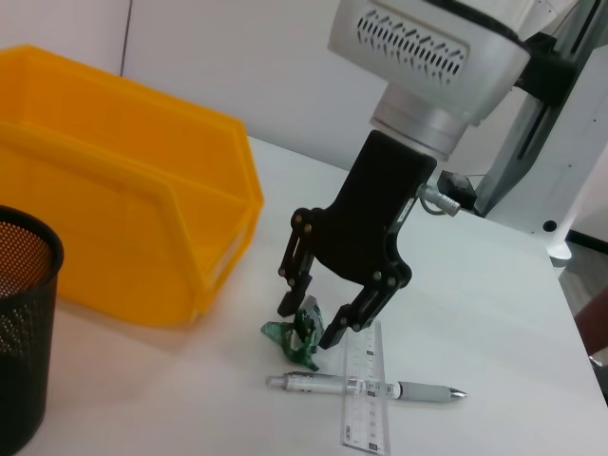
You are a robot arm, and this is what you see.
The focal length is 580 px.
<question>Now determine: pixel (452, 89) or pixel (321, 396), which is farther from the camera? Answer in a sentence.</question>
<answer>Pixel (321, 396) is farther.</answer>
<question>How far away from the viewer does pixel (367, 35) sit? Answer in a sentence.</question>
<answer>That's 28.5 cm.</answer>
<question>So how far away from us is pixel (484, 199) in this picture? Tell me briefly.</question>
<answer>Close to 210.1 cm.</answer>
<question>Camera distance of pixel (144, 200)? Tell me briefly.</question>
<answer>33.7 cm from the camera.</answer>
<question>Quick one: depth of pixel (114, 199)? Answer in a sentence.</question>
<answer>It's about 34.2 cm away.</answer>
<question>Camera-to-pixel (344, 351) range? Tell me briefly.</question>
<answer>43.6 cm from the camera.</answer>
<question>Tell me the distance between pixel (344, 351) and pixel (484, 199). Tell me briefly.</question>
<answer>Around 179.6 cm, point to point.</answer>
